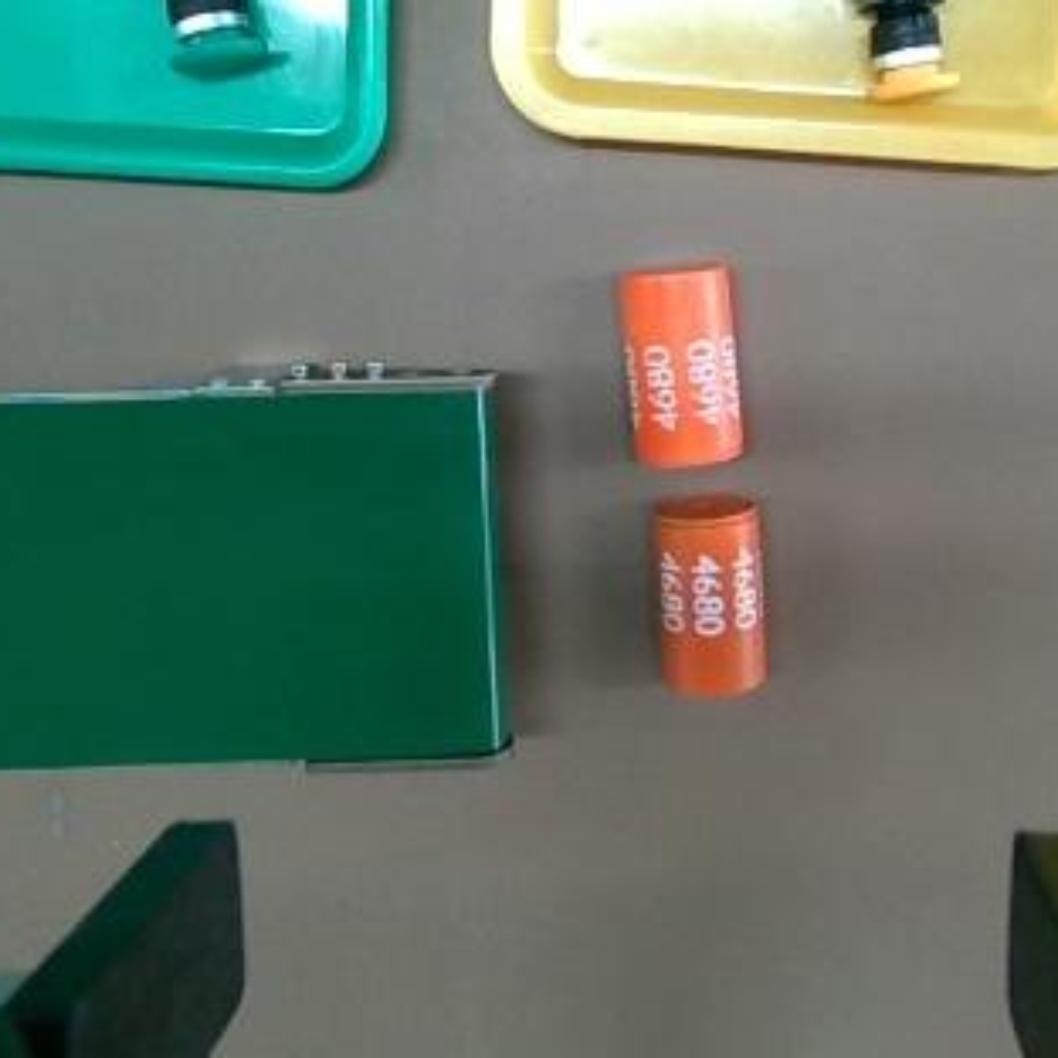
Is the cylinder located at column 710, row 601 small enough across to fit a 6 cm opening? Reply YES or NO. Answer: YES
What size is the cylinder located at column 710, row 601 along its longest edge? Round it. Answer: Around 9 cm, longest side.
